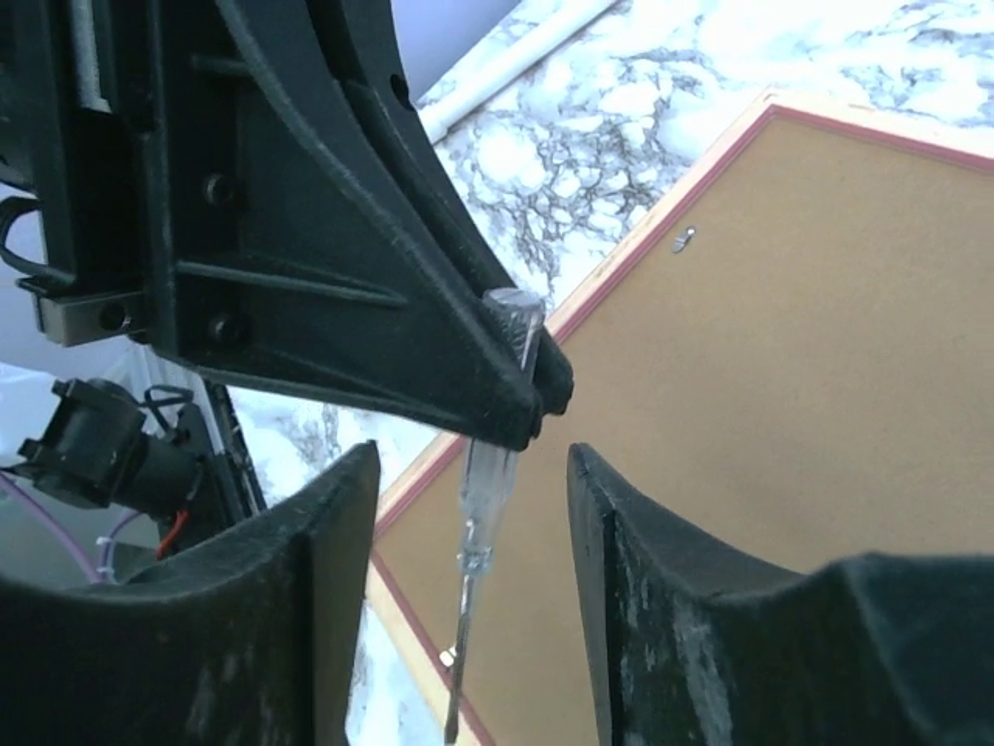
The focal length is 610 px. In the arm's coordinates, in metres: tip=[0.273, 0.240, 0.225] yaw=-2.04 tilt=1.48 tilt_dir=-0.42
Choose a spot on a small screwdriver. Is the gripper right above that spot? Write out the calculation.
Small screwdriver: at (519, 310)
Where the gripper would land: (478, 457)
Gap right in the image ≈ 0.029 m
Gap up in the image ≈ 0.010 m
Image right, in the arm's axes = (cos(yaw), sin(yaw)) = (cos(-2.04), sin(-2.04)) = (-0.452, -0.892)
Image up, in the arm's axes = (-sin(yaw), cos(yaw)) = (0.892, -0.452)
Move = gap right * image right + gap up * image up = 0.029 * (-0.452, -0.892) + 0.010 * (0.892, -0.452) = (-0.004, -0.030) m
Goal = tip + move = (0.273, 0.240) + (-0.004, -0.030) = (0.269, 0.210) m
Length of the move = sqrt((-0.004)^2 + (-0.030)^2) = 0.030 m
Lined up (within 0.02 m)? 0.030 >= 0.02, so no
